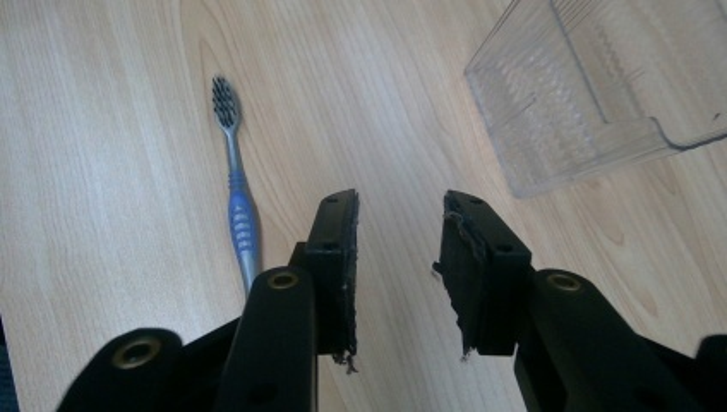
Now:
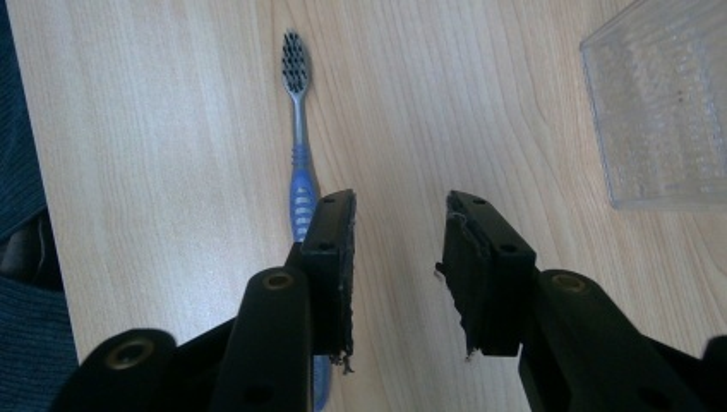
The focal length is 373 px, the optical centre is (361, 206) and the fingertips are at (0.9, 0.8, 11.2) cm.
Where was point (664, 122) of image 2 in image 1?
[541, 124]
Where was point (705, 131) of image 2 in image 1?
[574, 128]
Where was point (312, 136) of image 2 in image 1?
[246, 163]
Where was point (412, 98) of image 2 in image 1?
[331, 124]
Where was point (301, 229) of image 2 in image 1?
[241, 243]
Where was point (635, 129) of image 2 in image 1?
[520, 133]
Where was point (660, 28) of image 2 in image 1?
[520, 53]
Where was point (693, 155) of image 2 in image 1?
[567, 144]
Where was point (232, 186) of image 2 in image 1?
[175, 214]
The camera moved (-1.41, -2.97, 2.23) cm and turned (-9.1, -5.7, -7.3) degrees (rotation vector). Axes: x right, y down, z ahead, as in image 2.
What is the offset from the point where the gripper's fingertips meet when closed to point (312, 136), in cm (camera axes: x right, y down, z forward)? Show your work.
In image 1: (246, 163)
Lens distortion: small
Corrected for the turn = (246, 163) rotated by (9.1, 5.7, 7.3) degrees = (293, 91)
Disparity in y = 91 - 136 = -45 px
Pixels from centre = 91 - 206 = -115 px
Depth = (focal length * move down - pixels from centre * move ahead) / disparity = (373 * (-2.97) - (-115) * 2.23) / (-45) = (-1107.81 - (-256.45)) / (-45) = -851.36 / (-45) = 18.9 cm
Right of the camera = (x - centre x) * depth / focal length = (312 - 361) * 18.9 / 373 = -2.5 cm
Down from the camera = (y - centre y) * depth / focal length = (136 - 206) * 18.9 / 373 = -3.5 cm
Offset = (right, down, depth) - fingertips = (-2.5, -3.5, 18.9) - (0.9, 0.8, 11.2) = (-3.4, -4.3, 7.7) cm
Is that point where the fingertips would close? no
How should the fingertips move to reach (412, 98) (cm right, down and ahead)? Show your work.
In image 1: (331, 124)
Lens distortion: small
Corrected for the turn = (331, 124) rotated by (9.1, 5.7, 7.3) degrees = (383, 58)
Disparity in y = 58 - 98 = -40 px
Pixels from centre = 58 - 206 = -148 px
Depth = (focal length * move down - pixels from centre * move ahead) / disparity = (373 * (-2.97) - (-148) * 2.23) / (-40) = (-1107.81 - (-330.04)) / (-40) = -777.77 / (-40) = 19.4 cm
Right of the camera = (x - centre x) * depth / focal length = (412 - 361) * 19.4 / 373 = 2.7 cm
Down from the camera = (y - centre y) * depth / focal length = (98 - 206) * 19.4 / 373 = -5.6 cm
Offset = (right, down, depth) - fingertips = (2.7, -5.6, 19.4) - (0.9, 0.8, 11.2) = (1.8, -6.4, 8.2) cm
Is that point where the fingertips would close? no
